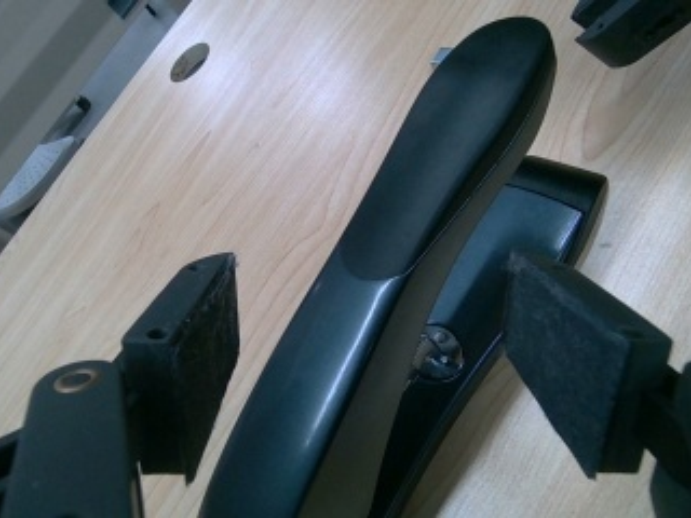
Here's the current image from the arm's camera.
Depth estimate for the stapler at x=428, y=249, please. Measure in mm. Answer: 134mm
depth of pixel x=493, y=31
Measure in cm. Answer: 14.6cm
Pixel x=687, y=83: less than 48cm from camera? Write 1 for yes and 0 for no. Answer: 1
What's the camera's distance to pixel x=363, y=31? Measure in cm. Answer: 34.4cm
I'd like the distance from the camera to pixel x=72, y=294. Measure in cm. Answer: 36.9cm
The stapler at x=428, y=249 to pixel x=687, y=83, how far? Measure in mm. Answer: 174mm
